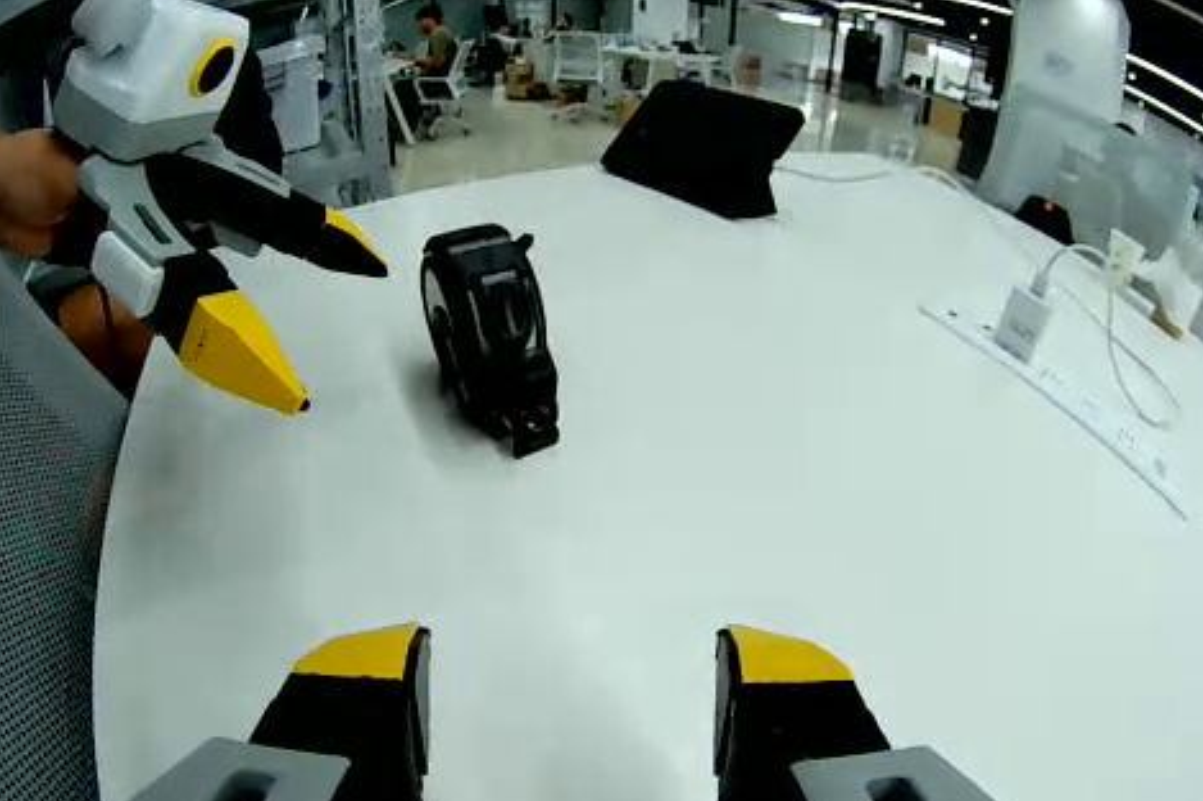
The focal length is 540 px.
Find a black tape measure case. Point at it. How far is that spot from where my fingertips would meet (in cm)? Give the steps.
Where the fingertips would meet: pixel (590, 614), depth ≈ 12.5 cm
Black tape measure case: pixel (483, 306), depth ≈ 23.5 cm
Ahead = object depth − fingertip depth = 23.5 − 12.5 = 11.0 cm
Right of the fingertips ≈ -4.4 cm
Down from the fingertips ≈ -8.8 cm
Straight-line distance = √(ahead² + right² + down²) = √(11.0² + (-4.4)² + (-8.8)²) = 14.8 cm
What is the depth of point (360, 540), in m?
0.210
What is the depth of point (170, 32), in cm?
12.6
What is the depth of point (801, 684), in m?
0.077
